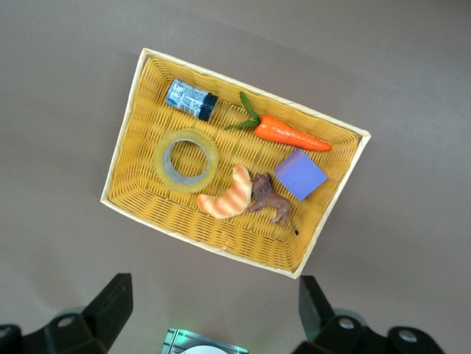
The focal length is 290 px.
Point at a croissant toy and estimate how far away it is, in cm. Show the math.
Location: (224, 197)
Opposite edges: (209, 213), (250, 179)
Size in pixels = √((250 − 209)² + (213 − 179)²) = 53 px
Real size ≈ 10.0 cm
Depth = focal length × real size ÷ size in pixels = 290 × 10.0 ÷ 53 = 54.7 cm
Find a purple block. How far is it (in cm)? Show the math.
Location: (301, 174)
Opposite edges: (285, 159), (314, 189)
Size in pixels = √((314 − 285)² + (189 − 159)²) = 42 px
Real size ≈ 7.4 cm
Depth = focal length × real size ÷ size in pixels = 290 × 7.4 ÷ 42 = 51.1 cm
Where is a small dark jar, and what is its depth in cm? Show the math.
Location: (190, 100)
Opposite edges: (167, 90), (213, 109)
Size in pixels = √((213 − 167)² + (109 − 90)²) = 50 px
Real size ≈ 7.9 cm
Depth = focal length × real size ÷ size in pixels = 290 × 7.9 ÷ 50 = 45.8 cm
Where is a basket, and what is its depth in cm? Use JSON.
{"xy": [315, 214], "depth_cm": 50.6}
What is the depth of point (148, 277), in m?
0.614
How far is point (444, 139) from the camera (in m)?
0.517
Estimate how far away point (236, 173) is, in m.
0.520
